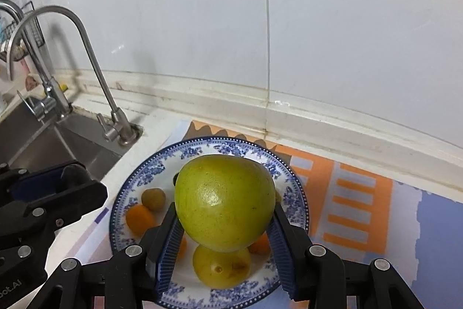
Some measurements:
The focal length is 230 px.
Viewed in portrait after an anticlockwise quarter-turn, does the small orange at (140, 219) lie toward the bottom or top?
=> Bottom.
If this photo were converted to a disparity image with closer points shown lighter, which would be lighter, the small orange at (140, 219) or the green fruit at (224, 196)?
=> The green fruit.
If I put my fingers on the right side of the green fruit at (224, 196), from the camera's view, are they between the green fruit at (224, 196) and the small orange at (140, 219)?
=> No.
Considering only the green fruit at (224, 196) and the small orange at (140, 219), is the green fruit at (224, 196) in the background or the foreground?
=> The foreground.
